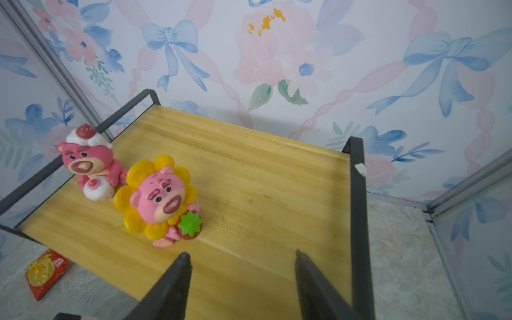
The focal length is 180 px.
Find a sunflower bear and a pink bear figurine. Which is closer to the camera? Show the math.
Sunflower bear: at (157, 197), depth ≈ 12.7 cm
Pink bear figurine: at (88, 154), depth ≈ 15.5 cm
Depths: 12.7 < 15.5
Closer to the camera: sunflower bear
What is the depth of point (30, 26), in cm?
47.5
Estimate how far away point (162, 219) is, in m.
0.13
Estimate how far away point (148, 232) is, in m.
0.13
